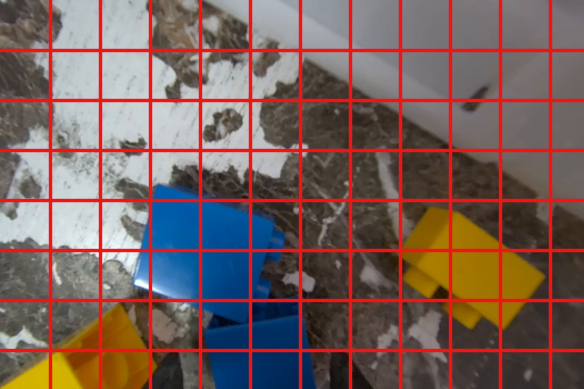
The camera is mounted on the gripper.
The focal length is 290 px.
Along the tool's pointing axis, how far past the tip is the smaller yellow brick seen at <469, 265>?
It's 6 mm.
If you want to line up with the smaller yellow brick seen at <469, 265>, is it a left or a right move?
Hmm, right.
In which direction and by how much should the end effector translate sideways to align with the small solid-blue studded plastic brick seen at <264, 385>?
Estimate: 4 mm right.
